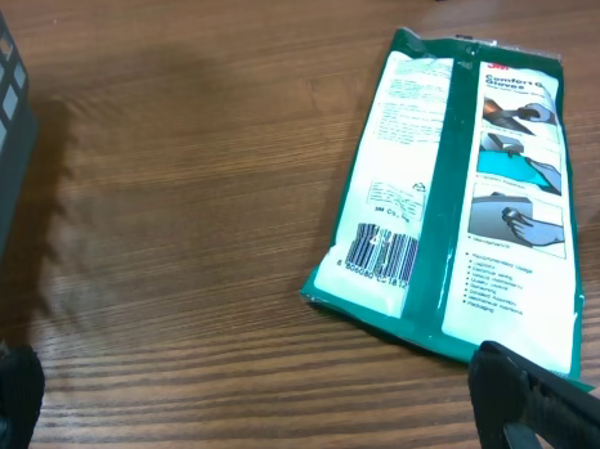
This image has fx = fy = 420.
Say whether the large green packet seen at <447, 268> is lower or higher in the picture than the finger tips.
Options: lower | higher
higher
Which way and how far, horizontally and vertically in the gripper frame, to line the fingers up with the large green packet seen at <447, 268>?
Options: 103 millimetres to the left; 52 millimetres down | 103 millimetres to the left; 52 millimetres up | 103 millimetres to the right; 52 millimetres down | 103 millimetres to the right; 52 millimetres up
103 millimetres to the right; 52 millimetres down
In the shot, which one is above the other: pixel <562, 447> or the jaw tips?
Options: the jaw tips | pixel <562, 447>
the jaw tips
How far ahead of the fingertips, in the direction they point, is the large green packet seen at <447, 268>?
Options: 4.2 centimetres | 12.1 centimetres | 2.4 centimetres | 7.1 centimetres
12.1 centimetres
